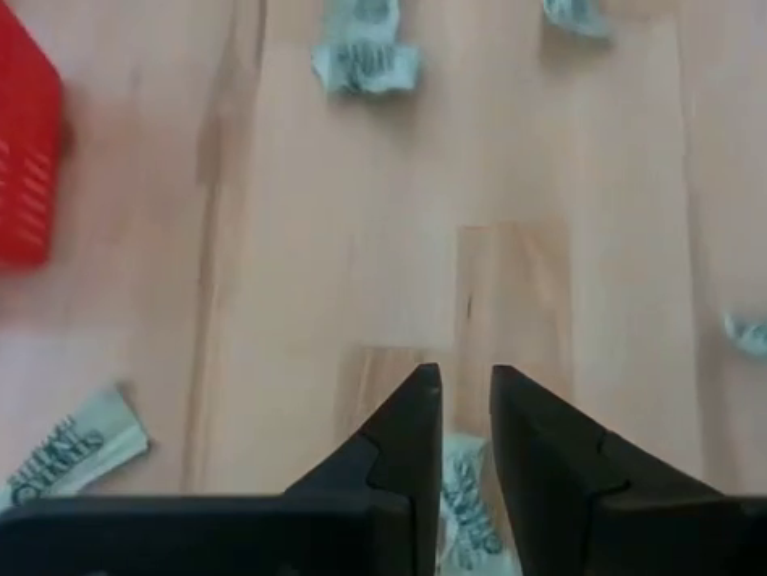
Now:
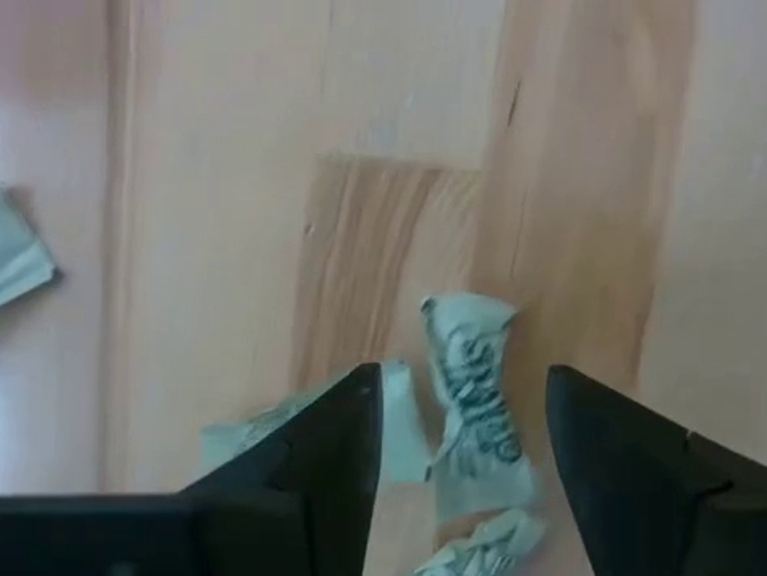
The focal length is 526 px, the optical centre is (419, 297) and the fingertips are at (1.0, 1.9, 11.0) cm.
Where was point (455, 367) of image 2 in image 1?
[450, 483]
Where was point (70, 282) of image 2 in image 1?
[159, 451]
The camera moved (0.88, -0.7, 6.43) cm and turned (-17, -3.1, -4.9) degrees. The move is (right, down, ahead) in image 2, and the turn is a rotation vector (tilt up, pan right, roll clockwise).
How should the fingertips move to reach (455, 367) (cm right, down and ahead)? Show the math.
Same point in image 1: (450, 483)
Lens distortion: small
Without the rotation = (450, 483) rotated by (17, 3.1, 4.9) degrees = (468, 323)
Parallax in y = 323 - 367 = -44 px
Pixels from centre = 323 - 297 = 26 px
Depth = (focal length × move down - pixels from centre × move ahead) / parallax = (526 × (-0.7) - 26 × 6.43) / (-44) = (-368.2 - 167.18) / (-44) = -535.38 / (-44) = 12.2 cm
Right of the camera = (x - centre x) × depth / focal length = (455 - 419) × 12.2 / 526 = 0.8 cm
Down from the camera = (y - centre y) × depth / focal length = (367 - 297) × 12.2 / 526 = 1.6 cm
From the fingertips = (right, down, depth) - fingertips = (0.8, 1.6, 12.2) - (1.0, 1.9, 11.0) = (-0.2, -0.3, 1.2) cm
Between the fingers? maybe
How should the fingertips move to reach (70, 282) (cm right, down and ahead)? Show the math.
Same point in image 1: (159, 451)
Lens distortion: small
Without the rotation = (159, 451) rotated by (17, 3.1, 4.9) degrees = (197, 269)
Parallax in x = 197 - 70 = 127 px
Pixels from centre = 197 - 419 = -222 px
Depth = (focal length × move right - pixels from centre × move ahead) / parallax = (526 × 0.88 - (-222) × 6.43) / 127 = (462.88 - (-1427.46)) / 127 = 1890.34 / 127 = 14.9 cm
Right of the camera = (x - centre x) × depth / focal length = (70 - 419) × 14.9 / 526 = -9.9 cm
Down from the camera = (y - centre y) × depth / focal length = (282 - 297) × 14.9 / 526 = -0.4 cm
From the fingertips = (right, down, depth) - fingertips = (-9.9, -0.4, 14.9) - (1.0, 1.9, 11.0) = (-10.9, -2.3, 3.9) cm
Between the fingers? no
